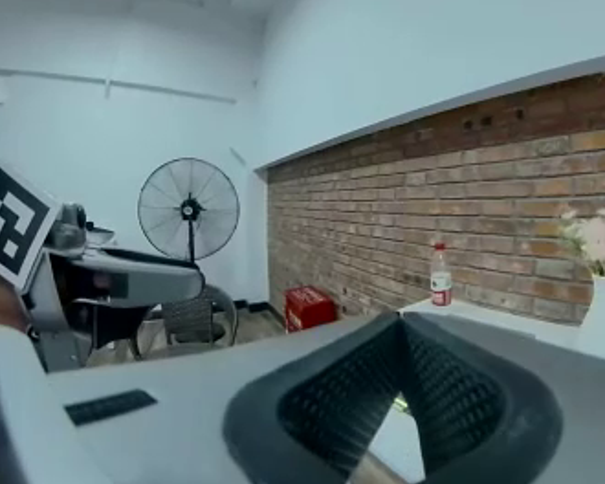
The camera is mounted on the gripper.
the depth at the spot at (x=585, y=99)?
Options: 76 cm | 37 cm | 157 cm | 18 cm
37 cm
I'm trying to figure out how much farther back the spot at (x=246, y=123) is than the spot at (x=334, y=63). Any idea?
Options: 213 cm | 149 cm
149 cm
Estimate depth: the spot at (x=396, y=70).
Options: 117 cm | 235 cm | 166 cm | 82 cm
82 cm
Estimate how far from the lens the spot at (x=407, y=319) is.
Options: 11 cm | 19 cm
11 cm
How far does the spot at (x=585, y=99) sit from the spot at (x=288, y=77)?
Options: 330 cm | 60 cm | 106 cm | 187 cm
187 cm
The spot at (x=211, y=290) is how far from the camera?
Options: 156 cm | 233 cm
156 cm
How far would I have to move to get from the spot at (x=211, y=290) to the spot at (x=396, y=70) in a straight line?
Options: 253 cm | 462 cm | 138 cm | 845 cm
138 cm
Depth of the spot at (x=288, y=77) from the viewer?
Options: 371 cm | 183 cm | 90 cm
183 cm
